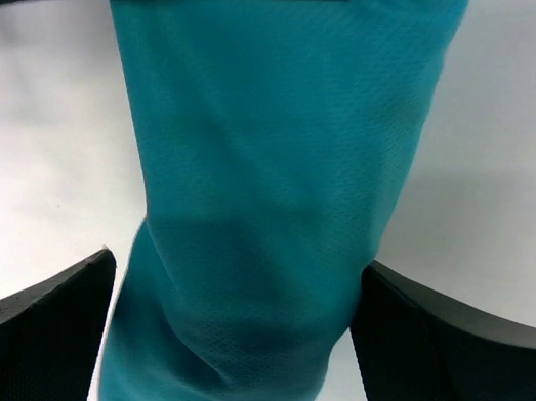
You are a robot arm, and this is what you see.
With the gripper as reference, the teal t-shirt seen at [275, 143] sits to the right.
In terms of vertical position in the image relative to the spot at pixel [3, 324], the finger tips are further up.
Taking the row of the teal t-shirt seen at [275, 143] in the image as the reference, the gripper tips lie below it.
